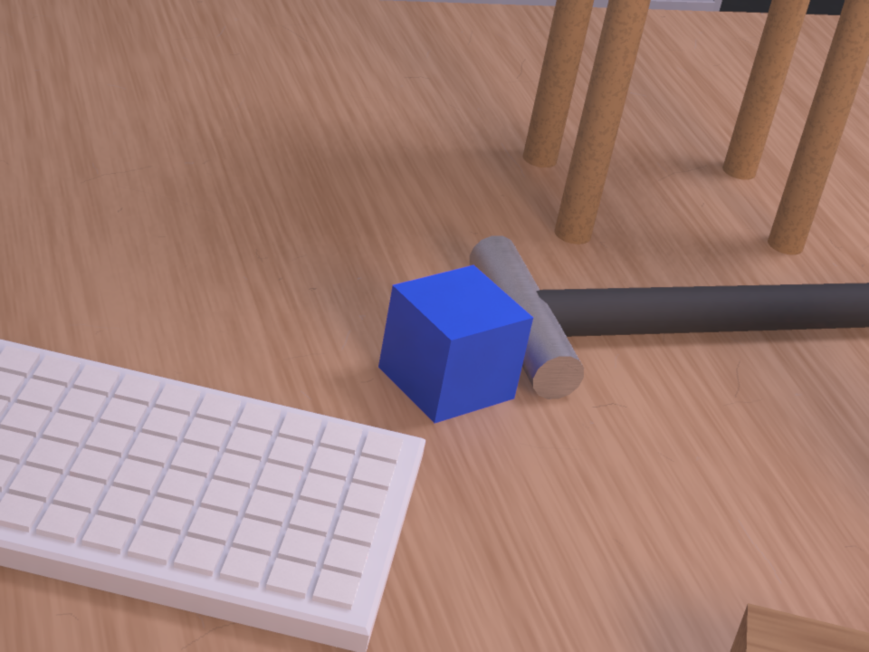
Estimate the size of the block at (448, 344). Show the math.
Actual span: about 7.9 cm
Endpoints: (379, 362), (531, 324)
Span in the image = sqrt((531 - 379)^2 + (362 - 324)^2) = 157 px
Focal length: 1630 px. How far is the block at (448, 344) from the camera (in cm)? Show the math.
Depth = focal length * actual span / span in the image = 1630 * 7.9 / 157 = 82.0 cm
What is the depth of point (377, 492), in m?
0.702
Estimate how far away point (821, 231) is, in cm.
99.8
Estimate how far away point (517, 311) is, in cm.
77.8
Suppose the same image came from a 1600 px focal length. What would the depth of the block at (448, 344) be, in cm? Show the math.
Depth = focal length * actual span / span in the image = 1600 * 7.9 / 157 = 80.5 cm
